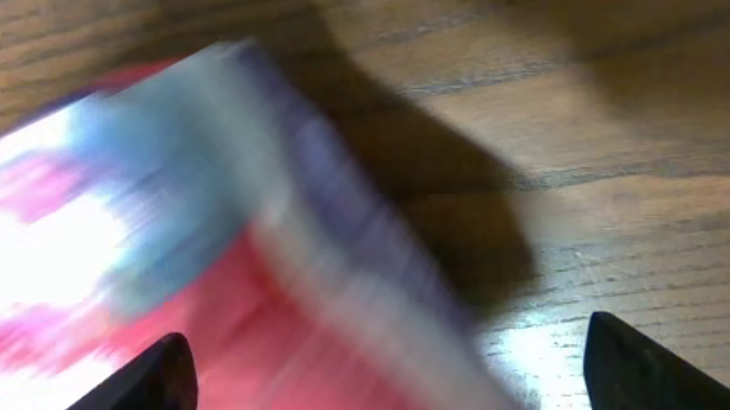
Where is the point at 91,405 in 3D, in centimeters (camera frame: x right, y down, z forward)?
(-3.4, 2.5, 6.9)

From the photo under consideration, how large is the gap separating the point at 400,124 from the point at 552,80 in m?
0.040

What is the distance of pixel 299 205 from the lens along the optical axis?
12.3 cm

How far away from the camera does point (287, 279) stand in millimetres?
118

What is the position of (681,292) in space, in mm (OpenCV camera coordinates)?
(82, 23, 141)

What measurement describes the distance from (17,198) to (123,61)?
6.4 cm

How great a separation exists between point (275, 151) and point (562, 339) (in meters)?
0.095

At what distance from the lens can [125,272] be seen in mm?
109

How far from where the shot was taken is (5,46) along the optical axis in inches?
6.77

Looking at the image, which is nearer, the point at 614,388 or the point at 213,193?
the point at 614,388

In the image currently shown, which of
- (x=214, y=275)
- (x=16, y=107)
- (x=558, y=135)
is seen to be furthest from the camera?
(x=16, y=107)

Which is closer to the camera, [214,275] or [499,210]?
[214,275]

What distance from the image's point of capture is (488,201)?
0.480 feet

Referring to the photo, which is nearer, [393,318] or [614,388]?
[614,388]

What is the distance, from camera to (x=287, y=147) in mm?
128

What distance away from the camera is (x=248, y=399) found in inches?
4.50

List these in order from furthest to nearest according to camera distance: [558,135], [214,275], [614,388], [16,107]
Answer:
[16,107] → [558,135] → [214,275] → [614,388]

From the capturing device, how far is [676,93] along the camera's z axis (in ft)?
0.412

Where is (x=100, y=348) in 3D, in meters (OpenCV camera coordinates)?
(-0.052, 0.028, 0.111)

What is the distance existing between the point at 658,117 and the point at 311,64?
0.089m

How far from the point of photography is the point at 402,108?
0.144 m

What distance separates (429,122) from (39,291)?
0.097m

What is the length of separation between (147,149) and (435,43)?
0.073m
